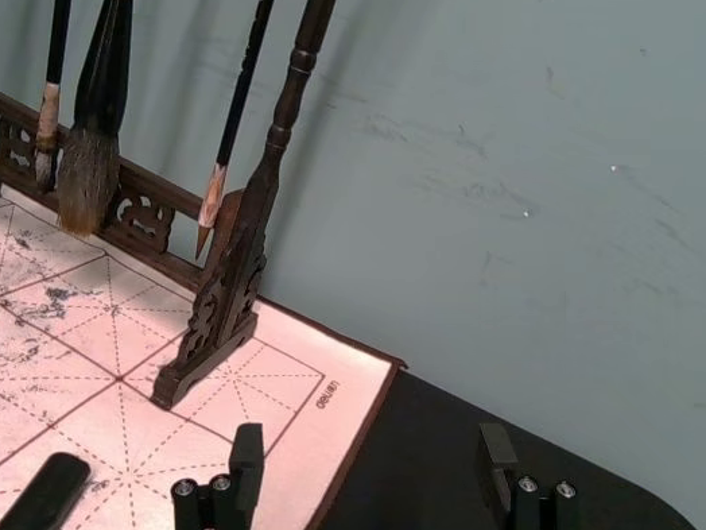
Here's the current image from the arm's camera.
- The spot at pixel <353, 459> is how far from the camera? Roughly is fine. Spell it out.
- thirty-one centimetres
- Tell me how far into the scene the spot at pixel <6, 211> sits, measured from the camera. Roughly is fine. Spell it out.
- forty-one centimetres
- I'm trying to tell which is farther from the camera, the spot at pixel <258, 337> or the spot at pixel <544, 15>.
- the spot at pixel <258, 337>
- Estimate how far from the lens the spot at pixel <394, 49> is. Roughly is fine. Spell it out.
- thirty-six centimetres
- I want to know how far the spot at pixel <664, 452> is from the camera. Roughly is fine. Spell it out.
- thirty-nine centimetres
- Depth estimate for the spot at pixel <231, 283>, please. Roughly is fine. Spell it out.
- thirty centimetres
